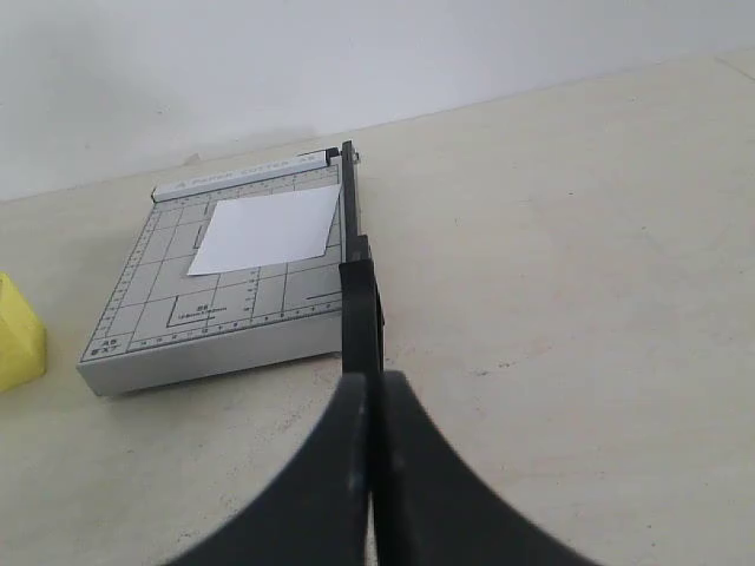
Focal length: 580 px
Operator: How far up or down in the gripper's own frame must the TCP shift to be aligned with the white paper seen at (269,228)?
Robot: down by 6.3 cm
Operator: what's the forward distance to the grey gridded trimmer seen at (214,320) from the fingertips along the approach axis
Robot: approximately 23.5 cm
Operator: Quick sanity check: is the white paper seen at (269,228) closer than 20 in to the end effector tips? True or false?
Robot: true
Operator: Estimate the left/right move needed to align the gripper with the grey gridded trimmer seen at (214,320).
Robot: left by 10.0 cm
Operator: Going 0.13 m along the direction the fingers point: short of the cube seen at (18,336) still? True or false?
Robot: true
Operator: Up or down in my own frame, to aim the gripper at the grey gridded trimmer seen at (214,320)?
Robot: down
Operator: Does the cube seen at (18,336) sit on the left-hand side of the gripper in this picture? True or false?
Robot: true
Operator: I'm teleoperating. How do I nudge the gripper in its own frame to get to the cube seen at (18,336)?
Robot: left by 24.3 cm, then down by 12.1 cm, then forward by 26.2 cm
